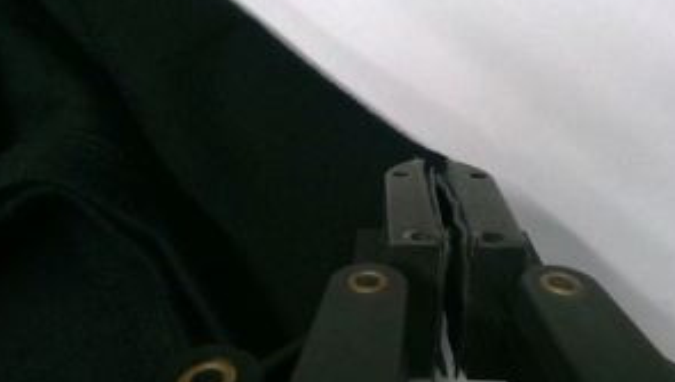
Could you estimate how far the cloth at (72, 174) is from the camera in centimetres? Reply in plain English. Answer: Maybe 9.2 cm.
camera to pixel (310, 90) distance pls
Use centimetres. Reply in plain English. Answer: The depth is 11.8 cm.
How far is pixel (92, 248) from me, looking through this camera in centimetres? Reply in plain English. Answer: Close to 10.4 cm.
